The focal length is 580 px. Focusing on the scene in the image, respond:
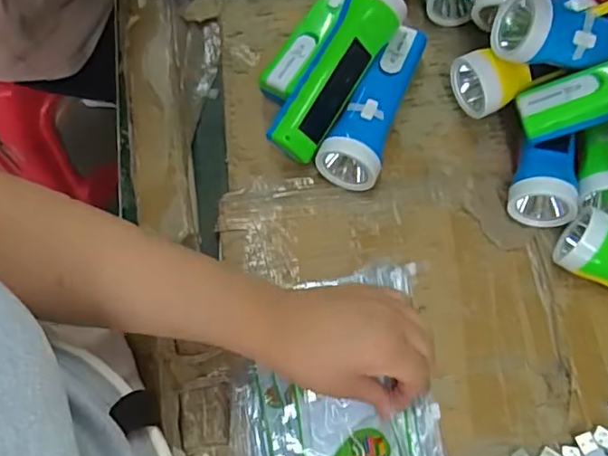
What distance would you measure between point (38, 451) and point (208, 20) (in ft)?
1.59

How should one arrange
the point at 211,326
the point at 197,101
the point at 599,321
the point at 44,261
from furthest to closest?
the point at 197,101
the point at 599,321
the point at 211,326
the point at 44,261

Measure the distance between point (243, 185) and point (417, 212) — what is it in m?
0.15

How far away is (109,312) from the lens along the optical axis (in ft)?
1.10

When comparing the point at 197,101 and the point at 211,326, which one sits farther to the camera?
the point at 197,101

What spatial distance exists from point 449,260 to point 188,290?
0.776ft

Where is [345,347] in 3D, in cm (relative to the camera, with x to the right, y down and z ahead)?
(2.6, 7.5, 36.3)

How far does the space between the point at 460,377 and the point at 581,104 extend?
0.23 meters

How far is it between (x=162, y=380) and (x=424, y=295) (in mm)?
214

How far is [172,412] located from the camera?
414 millimetres

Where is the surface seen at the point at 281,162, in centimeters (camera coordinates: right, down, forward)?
(-2.0, -5.8, 51.2)

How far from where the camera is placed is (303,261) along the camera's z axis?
1.575 ft

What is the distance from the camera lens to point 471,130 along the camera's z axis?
528 mm

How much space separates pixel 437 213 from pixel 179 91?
255 mm

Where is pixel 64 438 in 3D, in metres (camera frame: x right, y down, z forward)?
(-0.080, 0.071, 0.195)

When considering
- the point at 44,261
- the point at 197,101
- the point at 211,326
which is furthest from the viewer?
the point at 197,101

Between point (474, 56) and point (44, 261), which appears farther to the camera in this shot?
point (474, 56)

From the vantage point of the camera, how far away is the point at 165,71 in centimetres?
53.1

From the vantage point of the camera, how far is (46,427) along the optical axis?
18.6cm

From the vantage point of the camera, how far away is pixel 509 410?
43.2cm

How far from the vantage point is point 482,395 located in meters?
0.44

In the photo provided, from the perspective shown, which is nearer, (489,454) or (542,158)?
(489,454)

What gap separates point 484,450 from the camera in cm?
42.4
